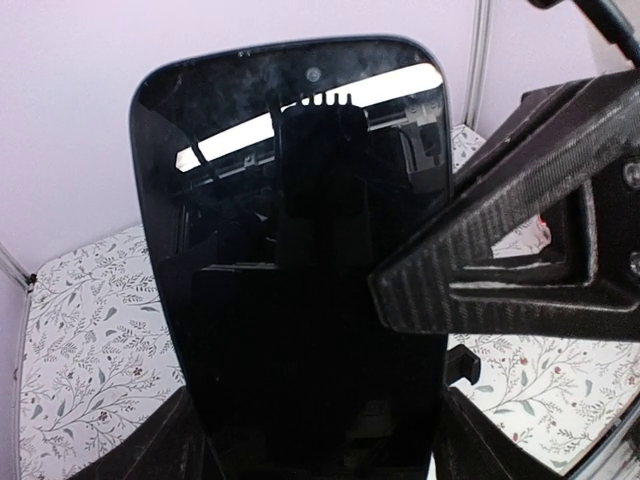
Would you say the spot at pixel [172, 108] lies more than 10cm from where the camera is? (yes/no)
no

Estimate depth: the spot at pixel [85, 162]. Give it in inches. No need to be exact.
approximately 21in

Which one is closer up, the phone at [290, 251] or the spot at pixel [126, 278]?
the phone at [290, 251]

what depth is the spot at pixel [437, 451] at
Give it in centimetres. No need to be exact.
approximately 8cm

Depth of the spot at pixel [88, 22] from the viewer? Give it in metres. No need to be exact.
approximately 0.38m

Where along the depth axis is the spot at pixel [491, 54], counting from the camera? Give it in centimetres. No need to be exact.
approximately 67cm

